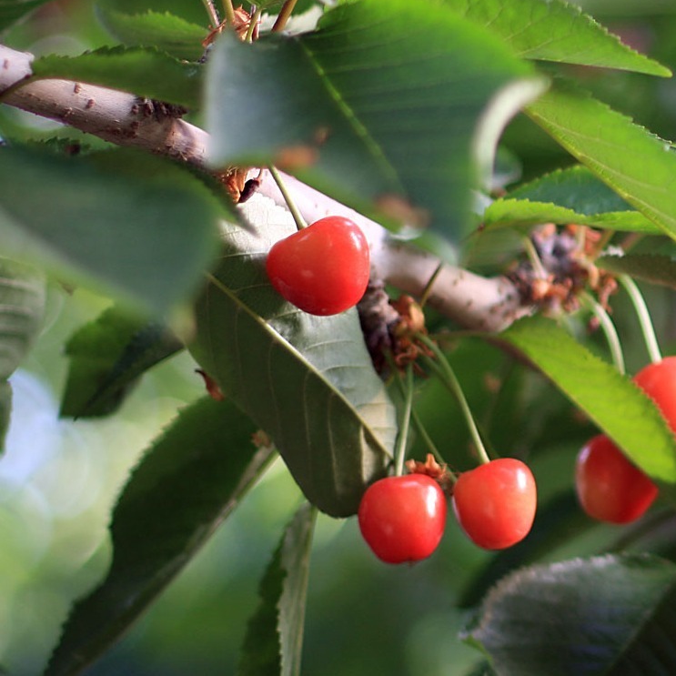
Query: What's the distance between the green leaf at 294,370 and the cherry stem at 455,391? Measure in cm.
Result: 3.8
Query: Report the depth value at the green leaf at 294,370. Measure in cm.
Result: 23.1
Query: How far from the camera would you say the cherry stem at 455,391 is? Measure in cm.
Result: 25.4
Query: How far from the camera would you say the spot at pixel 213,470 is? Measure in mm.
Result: 279
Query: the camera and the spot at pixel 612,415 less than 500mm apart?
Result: Yes
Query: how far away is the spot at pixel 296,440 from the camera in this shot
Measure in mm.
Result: 234
